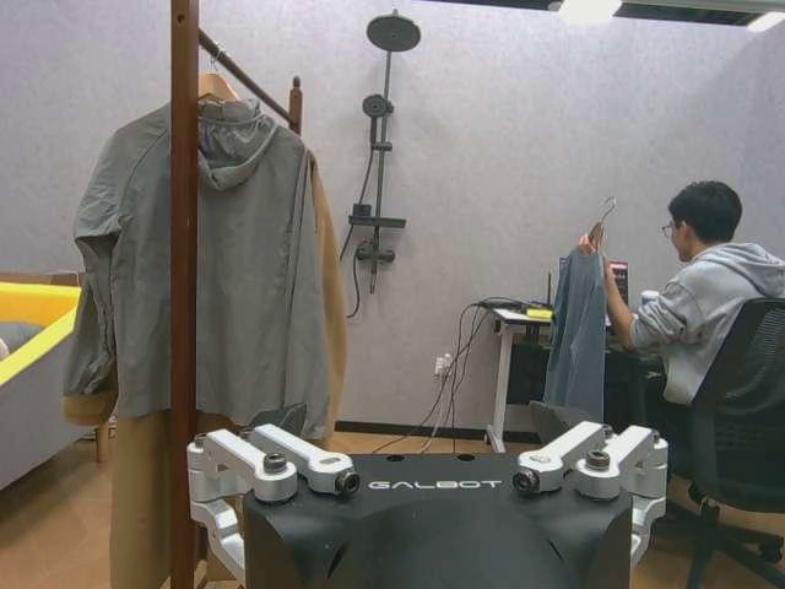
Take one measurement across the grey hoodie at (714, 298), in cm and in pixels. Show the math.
Real size ≈ 43.2 cm
Edges: (663, 358), (760, 247)
Size in pixels = √((760 − 663)² + (358 − 247)²) = 147 px
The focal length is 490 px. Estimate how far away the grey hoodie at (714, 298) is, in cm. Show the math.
Depth = focal length × real size ÷ size in pixels = 490 × 43.2 ÷ 147 = 144.0 cm
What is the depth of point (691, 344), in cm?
149.9
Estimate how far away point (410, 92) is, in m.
2.39
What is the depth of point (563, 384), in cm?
156.4
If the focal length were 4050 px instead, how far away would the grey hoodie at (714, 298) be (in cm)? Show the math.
Depth = focal length × real size ÷ size in pixels = 4050 × 43.2 ÷ 147 = 1190.2 cm
